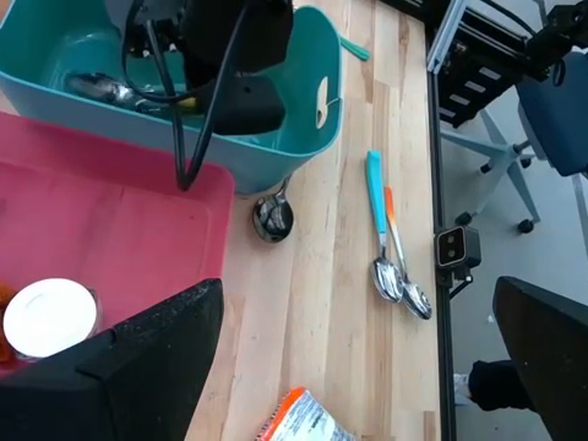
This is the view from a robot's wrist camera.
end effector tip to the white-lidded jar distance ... 7.8 inches
